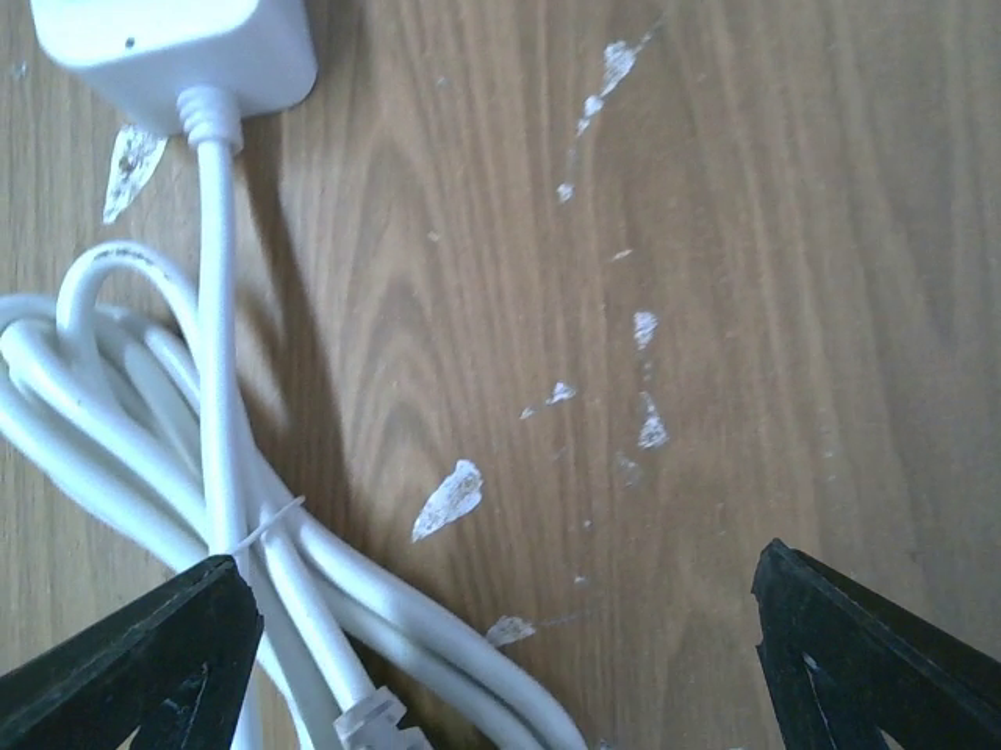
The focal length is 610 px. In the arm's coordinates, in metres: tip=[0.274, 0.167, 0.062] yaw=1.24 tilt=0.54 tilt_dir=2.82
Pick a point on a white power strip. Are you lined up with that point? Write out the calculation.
White power strip: pixel (130, 383)
Spot straight below the gripper: (507, 531)
Offset right in the image ≈ -0.086 m
Offset up in the image ≈ 0.035 m
Image right, in the arm's axes = (cos(yaw), sin(yaw)) = (cos(1.24), sin(1.24)) = (0.325, 0.946)
Image up, in the arm's axes = (-sin(yaw), cos(yaw)) = (-0.946, 0.325)
Move = offset right × image right + offset up × image up = -0.086 × (0.325, 0.946) + 0.035 × (-0.946, 0.325) = (-0.061, -0.070) m
New position = tip + move = (0.274, 0.167) + (-0.061, -0.070) = (0.213, 0.097) m
Distance to move = √((-0.061)² + (-0.070)²) = 0.093 m
Lined up (within 0.02 m)? 0.093 ≥ 0.02, so no
